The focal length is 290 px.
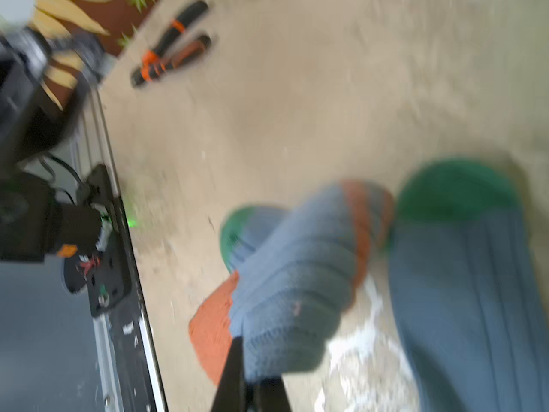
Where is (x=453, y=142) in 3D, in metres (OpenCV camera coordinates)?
(0.116, -0.040, 0.202)

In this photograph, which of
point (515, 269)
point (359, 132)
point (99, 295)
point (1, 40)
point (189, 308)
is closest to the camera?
point (1, 40)

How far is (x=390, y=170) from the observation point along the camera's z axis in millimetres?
218

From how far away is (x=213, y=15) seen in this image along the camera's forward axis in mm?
347

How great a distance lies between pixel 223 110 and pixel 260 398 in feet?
0.93

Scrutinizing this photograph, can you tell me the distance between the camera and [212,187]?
299 millimetres

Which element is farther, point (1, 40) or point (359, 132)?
point (359, 132)

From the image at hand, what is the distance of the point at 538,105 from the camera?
185 mm

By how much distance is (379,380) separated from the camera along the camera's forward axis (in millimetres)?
201

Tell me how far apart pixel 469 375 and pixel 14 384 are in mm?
588

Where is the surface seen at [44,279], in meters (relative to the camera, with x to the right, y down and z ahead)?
(-0.367, 0.109, 0.431)

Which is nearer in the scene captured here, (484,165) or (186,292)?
(484,165)

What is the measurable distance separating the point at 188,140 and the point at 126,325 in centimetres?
21.3

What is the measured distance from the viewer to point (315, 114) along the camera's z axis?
25.3cm

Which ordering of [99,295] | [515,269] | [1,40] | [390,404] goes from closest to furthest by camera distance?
[1,40]
[515,269]
[390,404]
[99,295]

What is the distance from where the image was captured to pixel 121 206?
0.37 m

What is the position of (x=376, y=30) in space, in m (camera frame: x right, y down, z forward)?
(0.082, -0.135, 0.239)

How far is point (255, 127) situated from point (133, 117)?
224mm

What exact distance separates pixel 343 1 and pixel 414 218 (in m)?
0.19

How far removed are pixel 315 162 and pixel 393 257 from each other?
0.09 metres

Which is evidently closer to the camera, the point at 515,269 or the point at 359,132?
the point at 515,269

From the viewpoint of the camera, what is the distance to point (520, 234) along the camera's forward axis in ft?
0.58

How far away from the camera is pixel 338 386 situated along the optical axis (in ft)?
0.69
